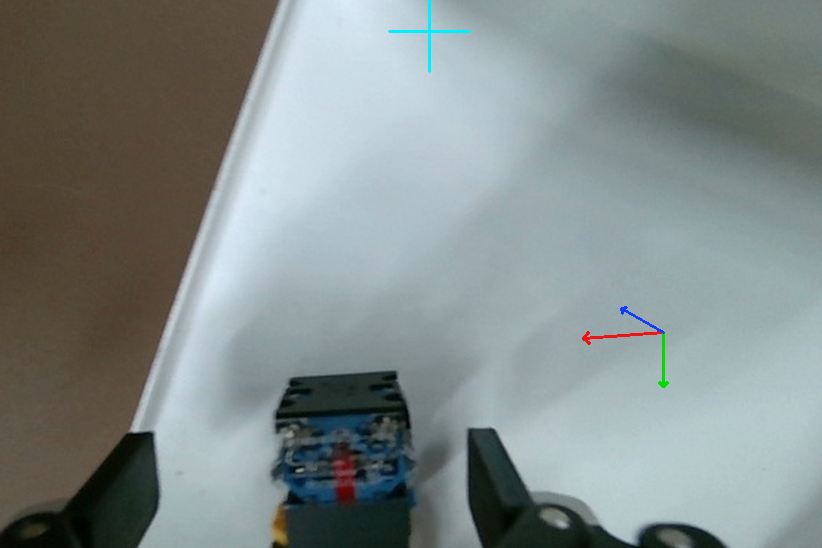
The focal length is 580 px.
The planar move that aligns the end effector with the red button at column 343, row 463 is 9 mm right and 7 mm down.
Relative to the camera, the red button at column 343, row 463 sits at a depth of 168 mm.
